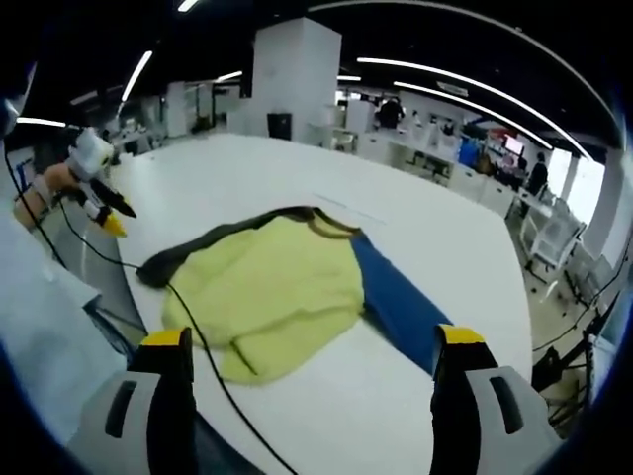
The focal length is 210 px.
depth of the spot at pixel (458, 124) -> 419.9 cm.
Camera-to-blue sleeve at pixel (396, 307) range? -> 32.1 cm.
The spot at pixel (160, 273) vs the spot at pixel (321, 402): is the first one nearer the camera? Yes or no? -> No.
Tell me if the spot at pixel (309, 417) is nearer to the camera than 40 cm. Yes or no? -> Yes.
